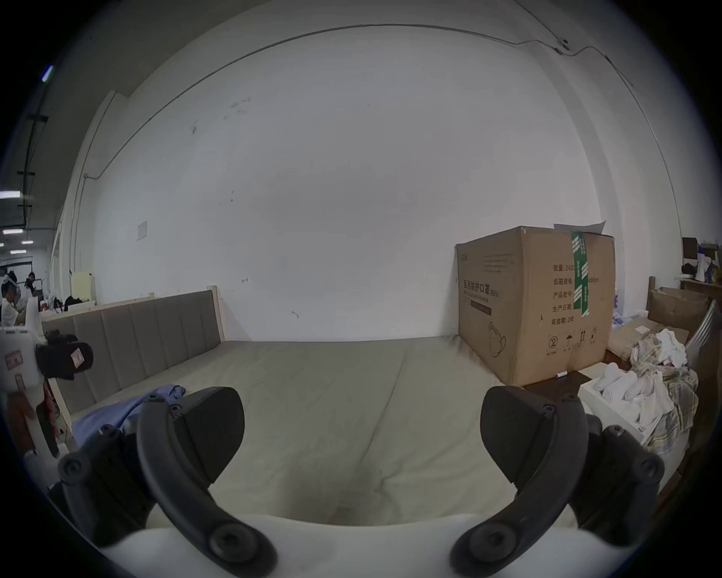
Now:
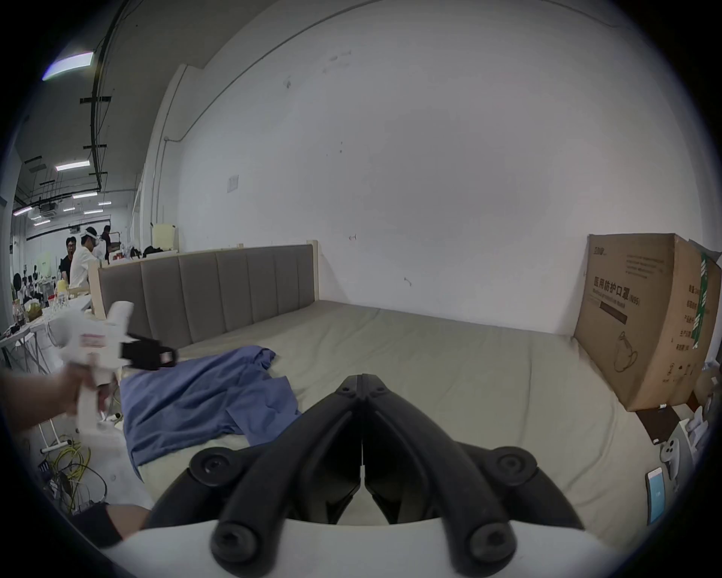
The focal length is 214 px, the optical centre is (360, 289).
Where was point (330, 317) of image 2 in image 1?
[232, 354]
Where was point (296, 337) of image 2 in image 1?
[203, 374]
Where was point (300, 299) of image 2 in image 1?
[207, 342]
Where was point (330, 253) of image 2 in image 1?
[228, 296]
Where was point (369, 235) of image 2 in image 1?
[258, 277]
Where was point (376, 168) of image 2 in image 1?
[261, 214]
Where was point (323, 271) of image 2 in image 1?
[225, 314]
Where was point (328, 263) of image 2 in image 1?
[228, 306]
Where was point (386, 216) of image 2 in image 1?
[271, 258]
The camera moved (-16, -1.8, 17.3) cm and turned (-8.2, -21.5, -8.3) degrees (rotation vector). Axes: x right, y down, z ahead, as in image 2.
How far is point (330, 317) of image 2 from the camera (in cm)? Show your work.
Match in image 1: (232, 354)
Lens distortion: too large to triangulate
Estimated depth ≈ 103.3 cm
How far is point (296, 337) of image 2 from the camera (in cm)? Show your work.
Match in image 1: (203, 374)
Lens distortion: too large to triangulate
Estimated depth ≈ 80.6 cm
